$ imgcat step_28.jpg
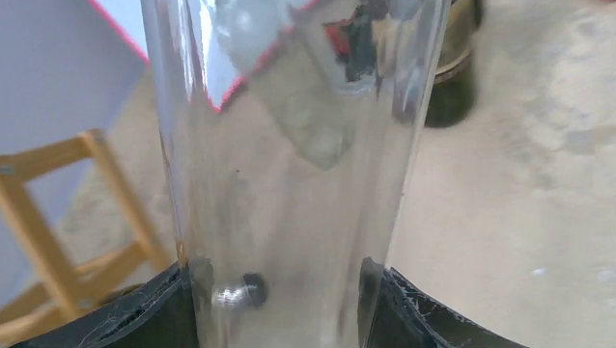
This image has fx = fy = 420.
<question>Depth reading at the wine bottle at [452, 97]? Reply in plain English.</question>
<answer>That's 378 mm.</answer>
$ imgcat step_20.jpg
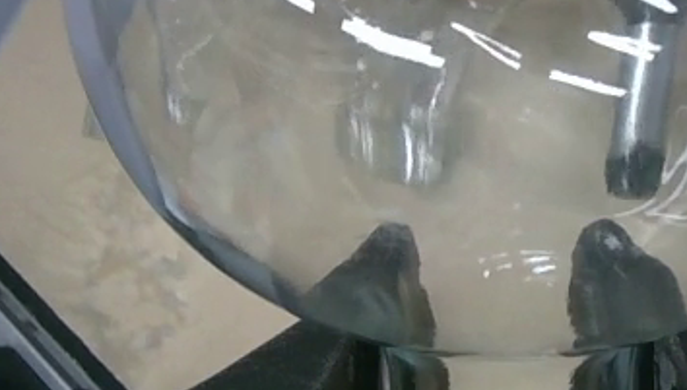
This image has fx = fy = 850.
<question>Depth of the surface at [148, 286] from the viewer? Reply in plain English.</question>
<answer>Depth: 560 mm.</answer>
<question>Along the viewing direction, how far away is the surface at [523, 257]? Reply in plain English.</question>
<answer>Maybe 84 mm.</answer>
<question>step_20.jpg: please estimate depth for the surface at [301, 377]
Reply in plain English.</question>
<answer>I'd say 88 mm.</answer>
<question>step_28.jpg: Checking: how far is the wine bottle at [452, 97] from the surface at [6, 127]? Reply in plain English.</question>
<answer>About 543 mm apart.</answer>
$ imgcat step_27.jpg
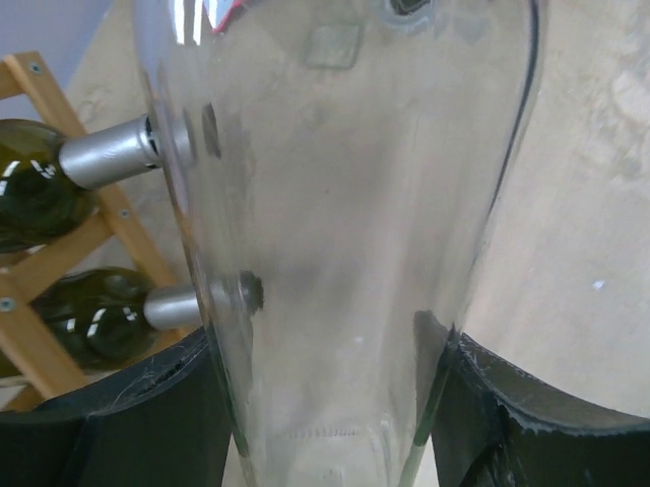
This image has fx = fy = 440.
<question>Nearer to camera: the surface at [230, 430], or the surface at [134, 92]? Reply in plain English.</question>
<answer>The surface at [230, 430] is in front.</answer>
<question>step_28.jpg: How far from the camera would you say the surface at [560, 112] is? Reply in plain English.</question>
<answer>It's 379 mm away.</answer>
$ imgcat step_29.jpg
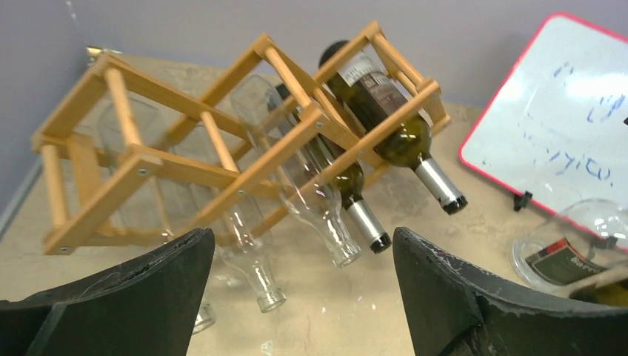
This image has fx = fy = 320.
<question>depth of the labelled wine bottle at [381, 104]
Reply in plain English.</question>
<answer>Approximately 407 mm.</answer>
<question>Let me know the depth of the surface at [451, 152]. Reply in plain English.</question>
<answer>Looks like 652 mm.</answer>
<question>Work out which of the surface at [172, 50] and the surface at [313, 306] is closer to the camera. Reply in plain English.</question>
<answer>The surface at [313, 306] sits closer.</answer>
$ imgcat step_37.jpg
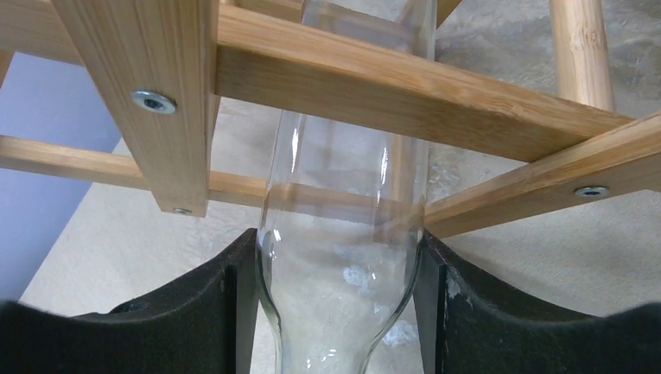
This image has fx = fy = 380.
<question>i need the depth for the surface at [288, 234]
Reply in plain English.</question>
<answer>110 mm or so.</answer>
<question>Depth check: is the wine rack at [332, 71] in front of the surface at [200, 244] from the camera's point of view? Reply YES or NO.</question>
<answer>YES</answer>
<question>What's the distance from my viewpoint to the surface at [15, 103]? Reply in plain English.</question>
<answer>Looks like 343 mm.</answer>
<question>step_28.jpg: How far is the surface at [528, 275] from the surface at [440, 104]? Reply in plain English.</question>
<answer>I get 165 mm.</answer>
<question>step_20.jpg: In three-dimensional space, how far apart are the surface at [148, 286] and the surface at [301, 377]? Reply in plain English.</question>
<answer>Somewhere around 487 mm.</answer>
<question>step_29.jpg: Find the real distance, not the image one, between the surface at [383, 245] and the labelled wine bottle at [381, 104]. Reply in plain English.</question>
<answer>They're about 179 mm apart.</answer>
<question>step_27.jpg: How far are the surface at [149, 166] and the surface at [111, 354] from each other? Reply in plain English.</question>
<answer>Approximately 136 mm.</answer>
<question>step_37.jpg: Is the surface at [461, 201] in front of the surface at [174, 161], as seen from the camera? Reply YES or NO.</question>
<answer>NO</answer>
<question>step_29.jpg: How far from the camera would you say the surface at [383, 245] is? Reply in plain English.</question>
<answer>I'd say 402 mm.</answer>
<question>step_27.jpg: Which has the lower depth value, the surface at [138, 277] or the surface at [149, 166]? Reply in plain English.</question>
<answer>It's the surface at [149, 166].</answer>
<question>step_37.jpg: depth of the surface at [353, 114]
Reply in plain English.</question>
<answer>Roughly 84 mm from the viewpoint.</answer>
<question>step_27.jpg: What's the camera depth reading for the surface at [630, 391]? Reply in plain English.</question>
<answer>Approximately 243 mm.</answer>
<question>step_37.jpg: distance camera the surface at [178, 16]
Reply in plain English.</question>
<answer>It's 51 mm away.</answer>
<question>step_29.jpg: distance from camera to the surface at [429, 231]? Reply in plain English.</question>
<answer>Around 530 mm.</answer>
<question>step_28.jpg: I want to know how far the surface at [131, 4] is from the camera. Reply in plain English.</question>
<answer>Roughly 505 mm from the viewpoint.</answer>
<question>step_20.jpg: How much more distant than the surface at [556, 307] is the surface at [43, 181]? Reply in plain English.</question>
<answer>533 mm, approximately.</answer>
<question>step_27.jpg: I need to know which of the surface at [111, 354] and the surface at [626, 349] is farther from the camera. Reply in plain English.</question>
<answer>The surface at [111, 354] is further.</answer>
